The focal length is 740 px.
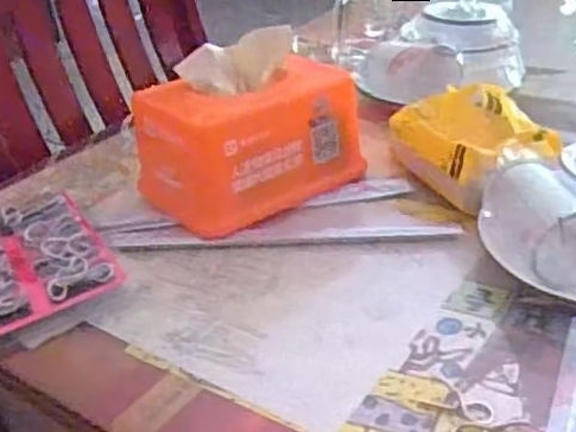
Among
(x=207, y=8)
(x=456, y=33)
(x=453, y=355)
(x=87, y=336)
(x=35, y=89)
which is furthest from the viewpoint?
(x=207, y=8)

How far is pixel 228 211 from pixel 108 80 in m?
0.384

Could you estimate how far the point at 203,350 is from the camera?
1.455ft

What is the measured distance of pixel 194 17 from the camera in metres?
0.937

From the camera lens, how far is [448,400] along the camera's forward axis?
0.390 metres

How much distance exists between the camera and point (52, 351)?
17.85 inches

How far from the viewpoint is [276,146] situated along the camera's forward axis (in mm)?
543

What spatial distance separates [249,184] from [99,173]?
0.183 m

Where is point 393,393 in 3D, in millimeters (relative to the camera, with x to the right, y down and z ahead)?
(57, 96, 400)

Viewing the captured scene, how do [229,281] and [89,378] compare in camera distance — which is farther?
[229,281]

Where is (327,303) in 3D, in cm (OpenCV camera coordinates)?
(2.5, 5.6, 47.4)

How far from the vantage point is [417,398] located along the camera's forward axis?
1.296 feet

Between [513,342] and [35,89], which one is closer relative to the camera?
[513,342]

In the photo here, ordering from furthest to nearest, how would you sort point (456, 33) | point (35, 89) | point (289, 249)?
1. point (35, 89)
2. point (456, 33)
3. point (289, 249)

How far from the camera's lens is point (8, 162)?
0.738 meters

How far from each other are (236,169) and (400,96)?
0.216 metres

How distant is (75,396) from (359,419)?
0.158 metres

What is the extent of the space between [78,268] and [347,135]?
0.225 metres

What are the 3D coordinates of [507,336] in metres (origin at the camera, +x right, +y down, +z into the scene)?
(0.128, 0.070, 0.430)

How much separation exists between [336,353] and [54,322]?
0.182 meters

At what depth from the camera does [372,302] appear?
47.0 cm

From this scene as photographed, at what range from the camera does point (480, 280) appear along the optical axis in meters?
0.477
